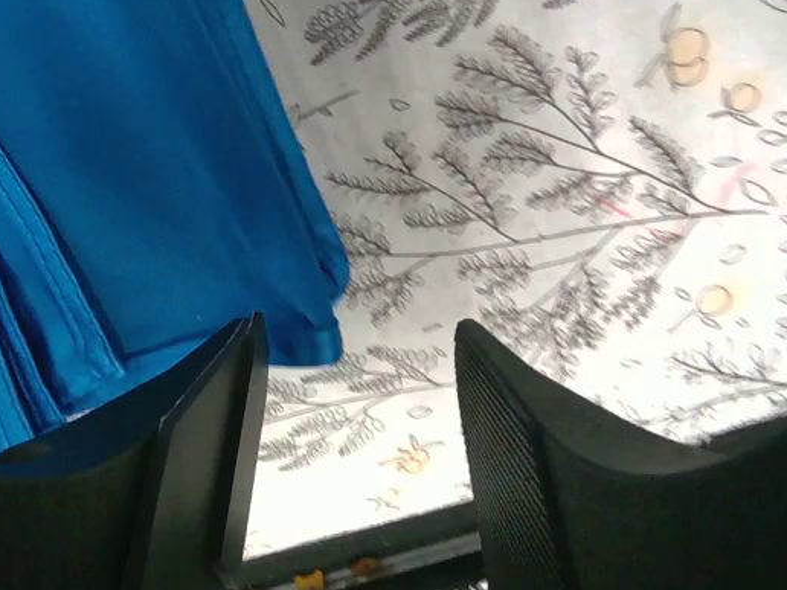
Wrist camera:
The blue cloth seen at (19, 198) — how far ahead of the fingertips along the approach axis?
2.8cm

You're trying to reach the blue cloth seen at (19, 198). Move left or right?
Left

